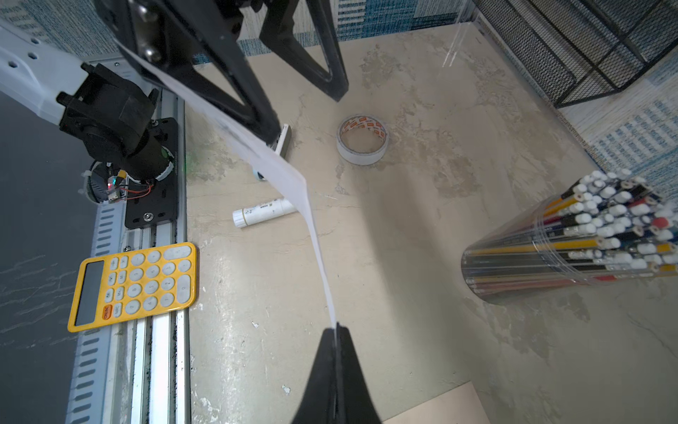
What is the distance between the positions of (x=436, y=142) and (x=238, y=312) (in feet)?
1.377

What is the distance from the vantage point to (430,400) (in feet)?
0.932

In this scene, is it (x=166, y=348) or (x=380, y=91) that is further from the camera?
(x=380, y=91)

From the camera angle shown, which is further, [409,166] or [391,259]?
[409,166]

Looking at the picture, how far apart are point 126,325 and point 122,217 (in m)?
0.153

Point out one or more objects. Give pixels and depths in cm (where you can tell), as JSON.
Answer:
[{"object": "table", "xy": [403, 239], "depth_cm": 36.6}, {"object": "letter", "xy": [286, 172]}]

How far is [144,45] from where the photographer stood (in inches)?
4.19

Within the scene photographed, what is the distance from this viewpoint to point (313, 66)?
0.541 feet

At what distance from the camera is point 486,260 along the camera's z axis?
30.0 cm

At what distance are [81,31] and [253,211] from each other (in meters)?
0.528

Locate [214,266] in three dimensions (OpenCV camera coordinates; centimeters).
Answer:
(-17.3, 7.7, 34.2)

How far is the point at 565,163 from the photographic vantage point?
0.435 metres

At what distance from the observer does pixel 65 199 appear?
37.5 centimetres

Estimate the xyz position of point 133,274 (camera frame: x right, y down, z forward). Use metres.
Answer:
(-0.269, 0.081, 0.318)

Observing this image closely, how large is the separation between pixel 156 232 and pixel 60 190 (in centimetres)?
18.0

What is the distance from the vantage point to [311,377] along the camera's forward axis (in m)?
0.069

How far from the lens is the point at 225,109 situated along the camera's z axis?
0.128 m

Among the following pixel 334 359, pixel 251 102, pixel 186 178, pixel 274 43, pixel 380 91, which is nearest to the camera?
pixel 334 359
